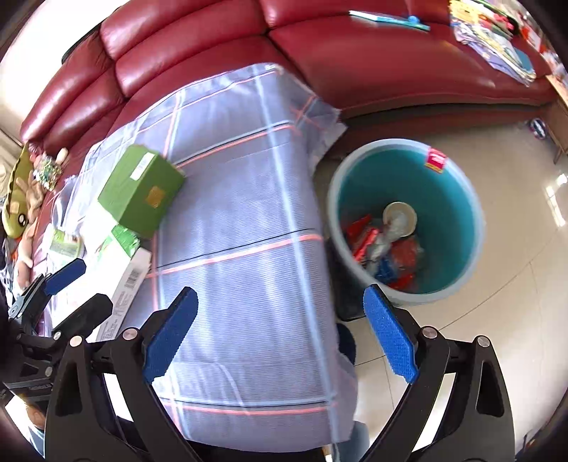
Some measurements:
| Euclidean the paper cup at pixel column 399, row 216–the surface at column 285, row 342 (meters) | 0.315 |
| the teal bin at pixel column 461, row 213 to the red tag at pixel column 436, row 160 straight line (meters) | 0.090 |
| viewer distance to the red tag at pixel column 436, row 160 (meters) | 0.260 |
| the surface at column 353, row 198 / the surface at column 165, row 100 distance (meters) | 0.452 |
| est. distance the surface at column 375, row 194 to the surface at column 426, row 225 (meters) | 0.127 |
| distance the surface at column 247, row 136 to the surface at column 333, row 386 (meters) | 0.299 |
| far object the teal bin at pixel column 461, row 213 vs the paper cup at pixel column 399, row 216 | paper cup |
